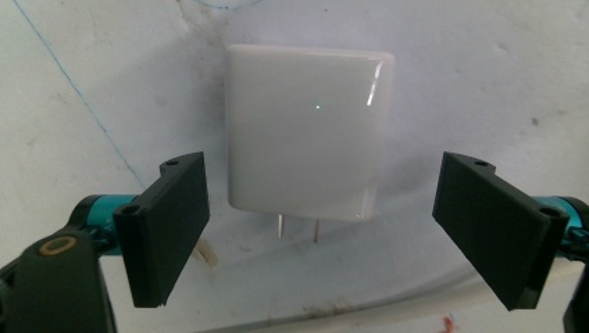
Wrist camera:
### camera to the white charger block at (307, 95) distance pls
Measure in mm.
90

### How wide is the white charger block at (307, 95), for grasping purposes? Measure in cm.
4.9

